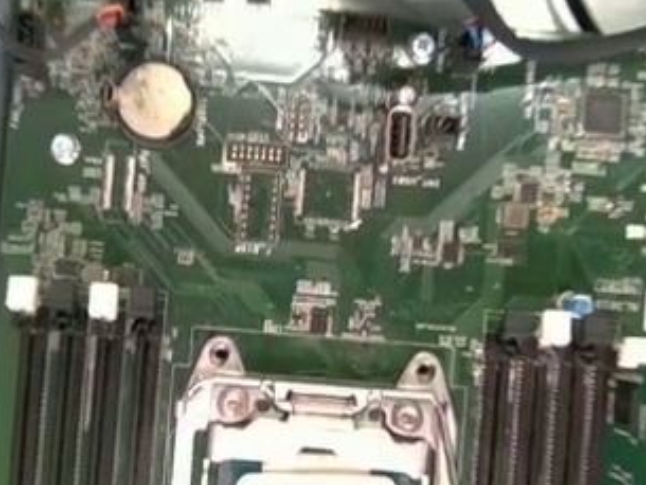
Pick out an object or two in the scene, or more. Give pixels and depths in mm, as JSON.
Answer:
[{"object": "thin silver frame-shaped cpu cover", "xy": [306, 407], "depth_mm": 219}, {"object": "flat green circuit board", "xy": [314, 234], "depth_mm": 230}]

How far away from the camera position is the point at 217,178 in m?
0.23

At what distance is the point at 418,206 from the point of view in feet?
0.76

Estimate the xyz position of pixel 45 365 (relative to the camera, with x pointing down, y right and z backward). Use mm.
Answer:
(33, -74, -219)

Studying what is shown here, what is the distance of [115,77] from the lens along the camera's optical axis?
225 millimetres

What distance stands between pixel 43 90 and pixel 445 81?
110 mm

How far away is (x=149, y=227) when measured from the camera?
22.7cm

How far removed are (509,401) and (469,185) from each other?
0.195 ft

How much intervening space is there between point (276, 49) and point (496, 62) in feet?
0.20

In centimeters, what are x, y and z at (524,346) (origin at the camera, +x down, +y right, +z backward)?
(2.7, 5.2, -22.1)

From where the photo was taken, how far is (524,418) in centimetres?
22.5

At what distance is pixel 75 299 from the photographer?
208 millimetres

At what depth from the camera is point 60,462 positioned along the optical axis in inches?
8.48

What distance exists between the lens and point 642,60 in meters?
0.24

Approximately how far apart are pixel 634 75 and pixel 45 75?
162 mm
